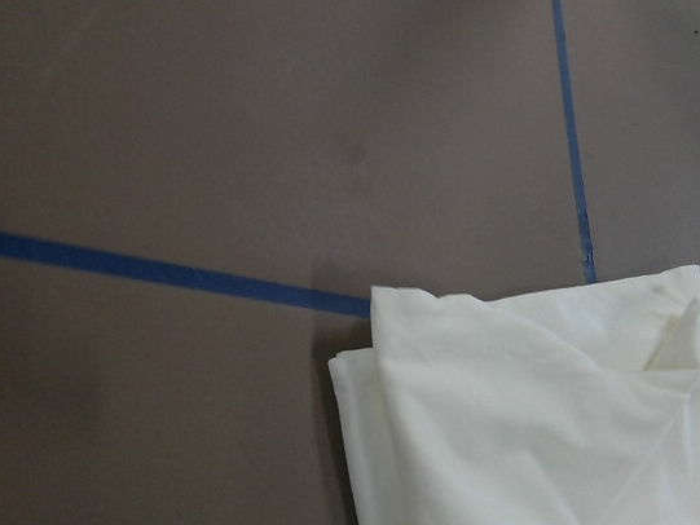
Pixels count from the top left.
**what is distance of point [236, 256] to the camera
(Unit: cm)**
Roughly 28.3 cm.

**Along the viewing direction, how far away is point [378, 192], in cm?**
It's 33.7 cm away.

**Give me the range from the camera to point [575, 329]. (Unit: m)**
It's about 0.375 m away.

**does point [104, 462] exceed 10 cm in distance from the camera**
yes

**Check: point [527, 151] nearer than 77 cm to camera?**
yes

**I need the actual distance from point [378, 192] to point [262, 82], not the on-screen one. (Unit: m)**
It comes to 0.086 m.

